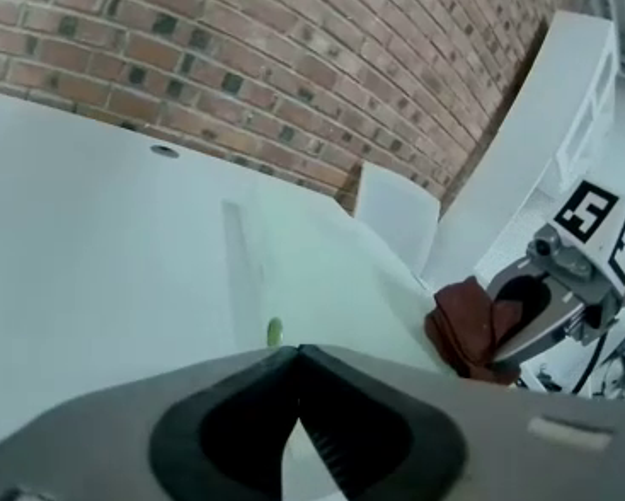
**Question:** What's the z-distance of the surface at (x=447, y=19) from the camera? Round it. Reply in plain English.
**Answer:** The surface at (x=447, y=19) sits about 55 centimetres away.

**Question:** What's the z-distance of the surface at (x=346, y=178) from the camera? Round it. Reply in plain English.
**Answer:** The surface at (x=346, y=178) sits about 79 centimetres away.

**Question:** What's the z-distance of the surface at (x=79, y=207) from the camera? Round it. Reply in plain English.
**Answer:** The surface at (x=79, y=207) sits about 22 centimetres away.

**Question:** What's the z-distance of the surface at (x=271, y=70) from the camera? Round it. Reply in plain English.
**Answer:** The surface at (x=271, y=70) sits about 50 centimetres away.

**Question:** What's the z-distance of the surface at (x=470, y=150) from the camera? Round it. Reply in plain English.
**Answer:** The surface at (x=470, y=150) sits about 97 centimetres away.

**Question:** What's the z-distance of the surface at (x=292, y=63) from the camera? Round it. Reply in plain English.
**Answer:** The surface at (x=292, y=63) sits about 51 centimetres away.

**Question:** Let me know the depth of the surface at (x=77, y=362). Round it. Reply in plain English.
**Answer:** It's 12 centimetres away.

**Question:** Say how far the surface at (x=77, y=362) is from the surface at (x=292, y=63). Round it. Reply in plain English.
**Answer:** Around 65 centimetres, point to point.

